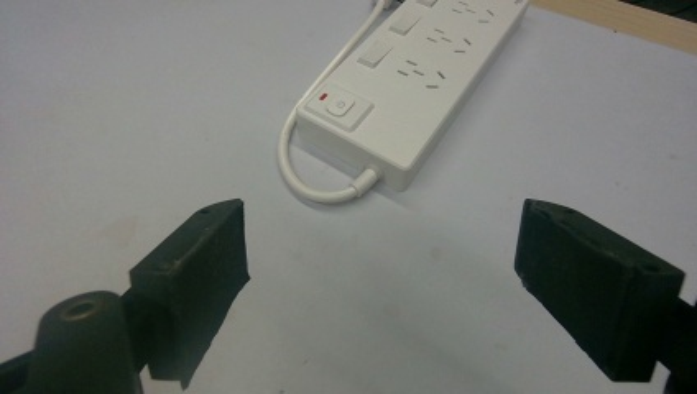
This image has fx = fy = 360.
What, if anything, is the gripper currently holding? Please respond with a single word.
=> Nothing
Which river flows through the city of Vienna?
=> The Danube flows through Vienna.
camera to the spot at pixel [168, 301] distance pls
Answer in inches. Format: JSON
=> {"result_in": 2.6}
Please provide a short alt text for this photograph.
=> A white power strip with its cord rests on a pale surface beyond two dark gripper fingers.
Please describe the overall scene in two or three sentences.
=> A white power strip with several outlets and switches lies on a pale, flat surface, with its white cable curving around one end. Two dark gripper fingers extend into the view from the lower left and lower right, with an open gap between them. A strip of light brown, wood-like material is visible in the upper right corner.
